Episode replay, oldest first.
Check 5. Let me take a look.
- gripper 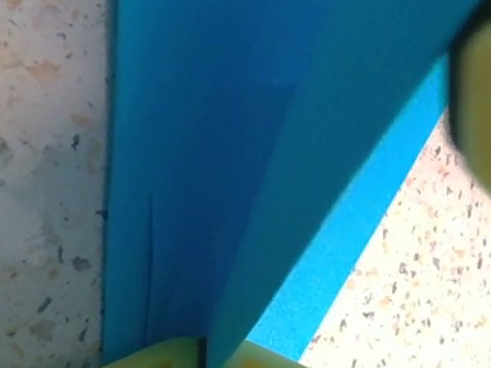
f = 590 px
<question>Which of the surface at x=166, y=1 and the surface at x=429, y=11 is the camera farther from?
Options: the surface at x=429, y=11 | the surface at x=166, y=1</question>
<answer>the surface at x=166, y=1</answer>
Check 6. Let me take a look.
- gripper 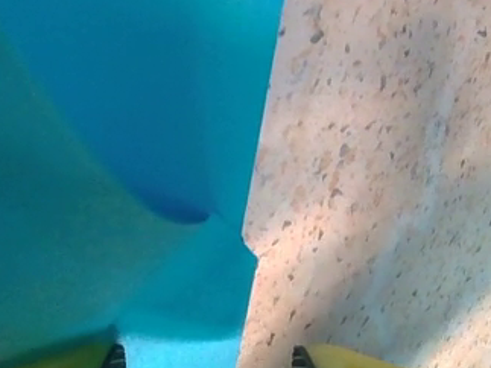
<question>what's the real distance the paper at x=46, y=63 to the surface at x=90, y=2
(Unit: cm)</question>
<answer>0.9 cm.</answer>
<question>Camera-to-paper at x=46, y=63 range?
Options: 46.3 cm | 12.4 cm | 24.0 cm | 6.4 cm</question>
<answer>6.4 cm</answer>
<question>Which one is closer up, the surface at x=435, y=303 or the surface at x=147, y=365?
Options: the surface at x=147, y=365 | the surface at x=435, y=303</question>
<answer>the surface at x=147, y=365</answer>
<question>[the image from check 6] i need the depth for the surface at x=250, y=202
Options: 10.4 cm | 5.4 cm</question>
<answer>10.4 cm</answer>
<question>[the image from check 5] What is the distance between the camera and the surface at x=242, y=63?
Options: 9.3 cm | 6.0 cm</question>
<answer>9.3 cm</answer>
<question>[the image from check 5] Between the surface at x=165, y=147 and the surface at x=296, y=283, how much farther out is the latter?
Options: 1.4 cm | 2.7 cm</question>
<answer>2.7 cm</answer>
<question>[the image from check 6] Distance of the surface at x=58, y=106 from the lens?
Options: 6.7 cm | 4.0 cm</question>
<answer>6.7 cm</answer>
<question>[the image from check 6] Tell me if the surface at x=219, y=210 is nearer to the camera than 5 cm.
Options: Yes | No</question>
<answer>No</answer>
